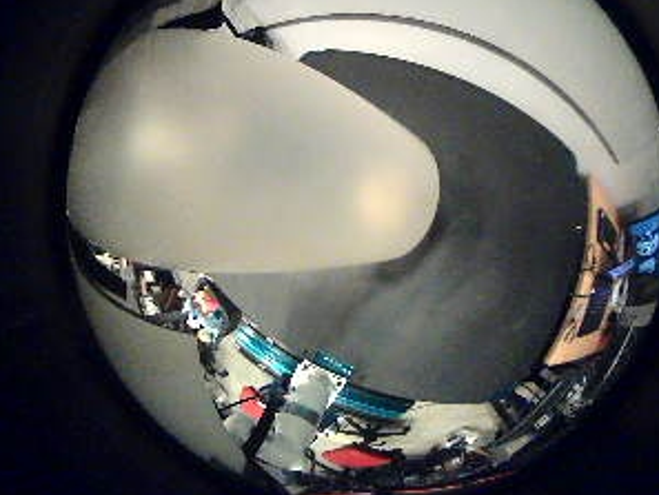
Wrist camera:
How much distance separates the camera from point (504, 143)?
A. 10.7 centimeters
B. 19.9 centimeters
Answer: B
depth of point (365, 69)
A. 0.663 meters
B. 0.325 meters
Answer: B
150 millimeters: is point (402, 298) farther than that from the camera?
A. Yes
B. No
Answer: A
